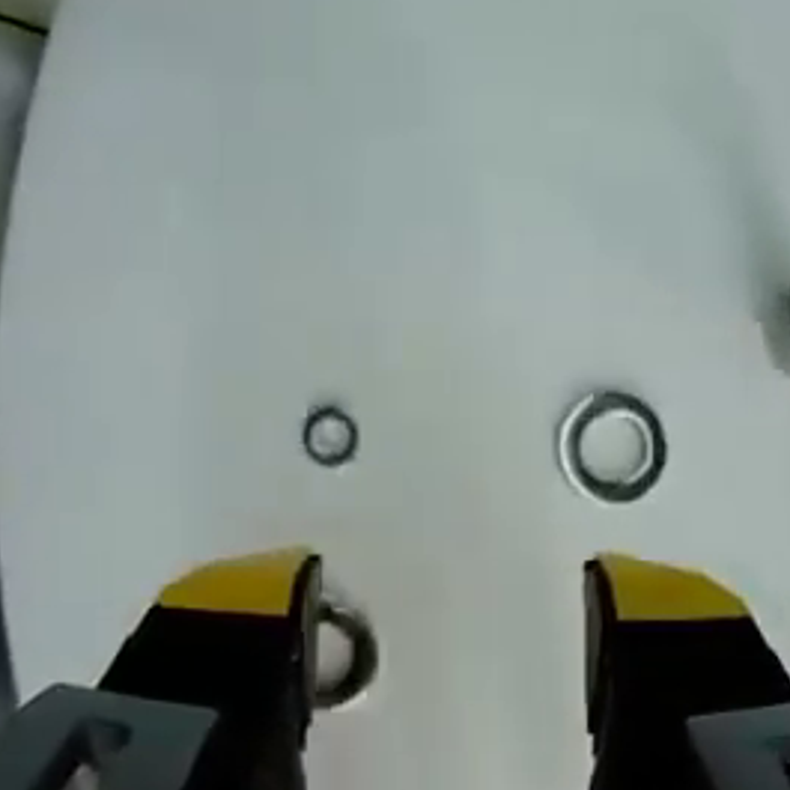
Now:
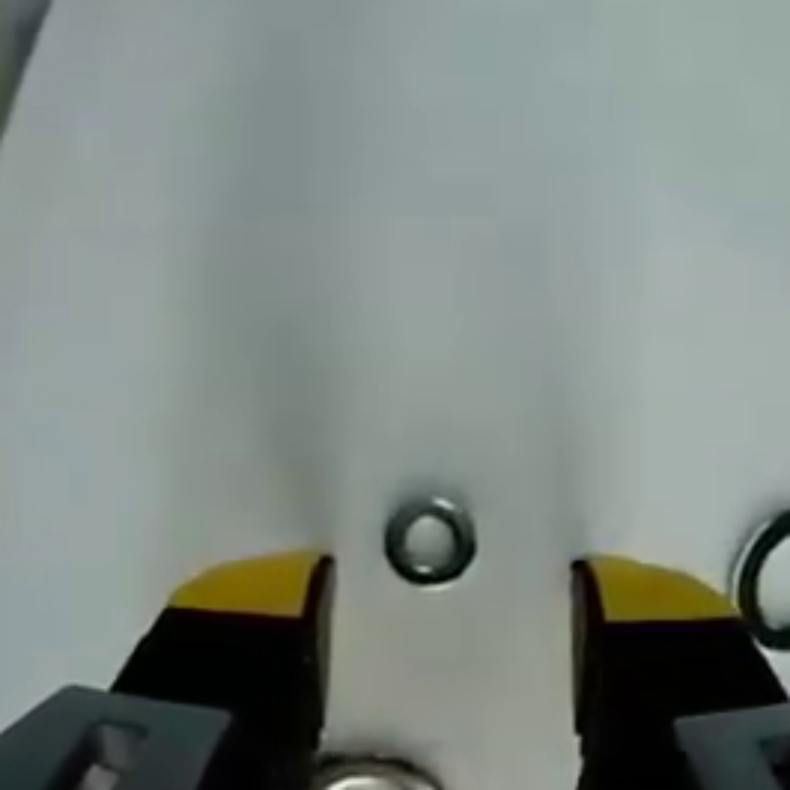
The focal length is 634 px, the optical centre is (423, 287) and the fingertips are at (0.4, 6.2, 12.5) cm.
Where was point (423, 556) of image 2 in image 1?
[326, 441]
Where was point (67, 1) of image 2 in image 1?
[45, 101]
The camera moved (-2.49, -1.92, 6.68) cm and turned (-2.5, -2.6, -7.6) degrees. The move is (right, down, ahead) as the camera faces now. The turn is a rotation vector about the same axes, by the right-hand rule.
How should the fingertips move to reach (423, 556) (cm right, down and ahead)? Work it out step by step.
Match in image 1: (326, 441)
Lens distortion: too large to triangulate
Depth by eye: about 12.3 cm
Right of the camera: about 0.0 cm
Down from the camera: about 5.6 cm
From the fingertips = (right, down, depth) - fingertips = (0.0, 5.6, 12.3) - (0.4, 6.2, 12.5) = (-0.4, -0.6, -0.2) cm
Between the fingers? yes
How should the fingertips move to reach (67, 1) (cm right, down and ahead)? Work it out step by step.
Match in image 1: (45, 101)
Lens distortion: too large to triangulate
Depth by eye: about 17.8 cm
Right of the camera: about -12.3 cm
Down from the camera: about -9.9 cm
From the fingertips = (right, down, depth) - fingertips = (-12.3, -9.9, 17.8) - (0.4, 6.2, 12.5) = (-12.7, -16.1, 5.3) cm
Between the fingers? no
